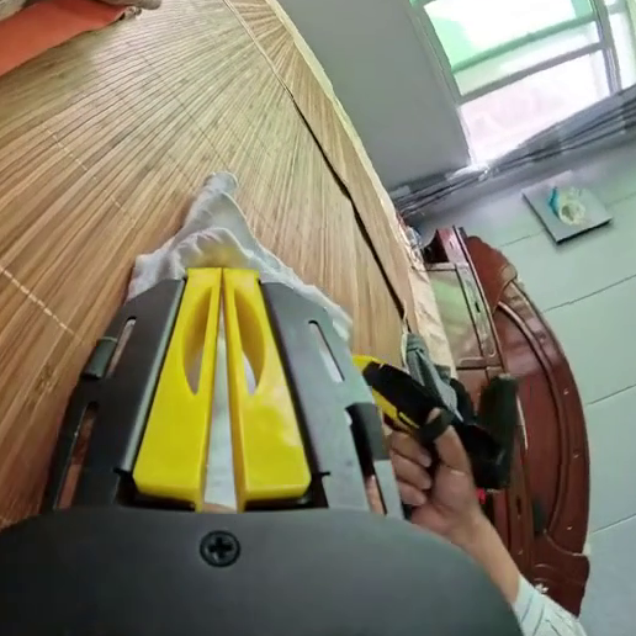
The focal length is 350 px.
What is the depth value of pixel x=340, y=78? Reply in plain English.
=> From the lens, pixel x=340, y=78 is about 2.3 metres away.
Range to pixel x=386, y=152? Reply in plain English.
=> Measured from the camera, pixel x=386, y=152 is 2.8 metres away.
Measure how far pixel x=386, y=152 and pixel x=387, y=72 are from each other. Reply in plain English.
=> In the real scene, pixel x=386, y=152 and pixel x=387, y=72 are separated by 0.7 metres, point to point.
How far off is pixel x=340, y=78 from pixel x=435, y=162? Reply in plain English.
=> The real-world distance between pixel x=435, y=162 and pixel x=340, y=78 is approximately 1.1 metres.
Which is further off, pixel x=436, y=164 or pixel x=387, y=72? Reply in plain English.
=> Between pixel x=436, y=164 and pixel x=387, y=72, the one lying at greater depth is pixel x=436, y=164.
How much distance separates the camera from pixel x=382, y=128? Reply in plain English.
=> The photo places pixel x=382, y=128 at a depth of 2.7 metres.
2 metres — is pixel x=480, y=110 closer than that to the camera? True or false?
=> False.
